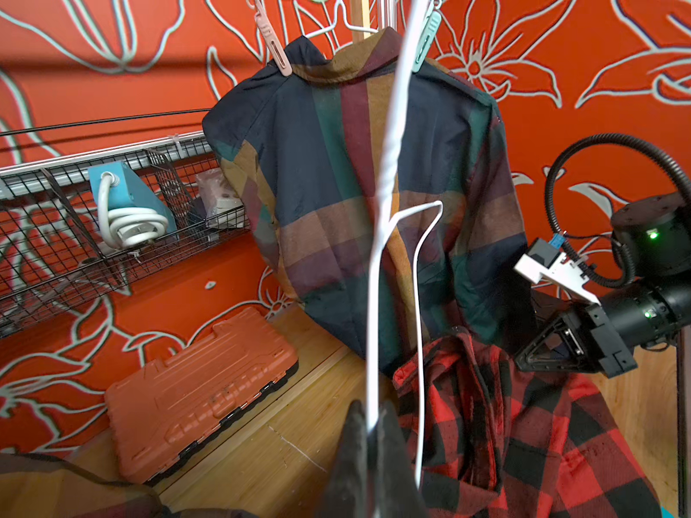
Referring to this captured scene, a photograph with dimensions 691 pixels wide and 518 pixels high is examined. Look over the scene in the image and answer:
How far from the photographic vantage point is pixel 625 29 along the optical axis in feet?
1.41

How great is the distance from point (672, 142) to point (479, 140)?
0.40m

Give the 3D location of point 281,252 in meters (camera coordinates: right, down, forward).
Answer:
(-0.085, -0.009, 0.412)

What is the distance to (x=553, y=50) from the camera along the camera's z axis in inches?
20.15

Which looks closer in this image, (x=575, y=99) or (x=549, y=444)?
(x=549, y=444)

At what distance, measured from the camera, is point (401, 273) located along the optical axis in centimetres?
38.3

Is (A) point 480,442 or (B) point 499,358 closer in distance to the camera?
(A) point 480,442

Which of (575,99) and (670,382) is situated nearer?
(670,382)

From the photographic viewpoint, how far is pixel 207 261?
610mm

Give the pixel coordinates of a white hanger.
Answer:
(387,179)

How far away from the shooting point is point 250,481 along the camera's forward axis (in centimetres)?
43.9

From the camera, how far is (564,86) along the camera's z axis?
51.9cm

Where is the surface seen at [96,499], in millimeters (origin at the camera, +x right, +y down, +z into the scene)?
(-203, 186, 269)

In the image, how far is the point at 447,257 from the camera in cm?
46.7

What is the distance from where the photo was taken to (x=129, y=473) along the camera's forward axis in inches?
16.77

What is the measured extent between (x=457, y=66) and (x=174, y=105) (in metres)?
0.60

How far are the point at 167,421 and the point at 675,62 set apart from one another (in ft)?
3.13

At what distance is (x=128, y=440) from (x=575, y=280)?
0.63 m
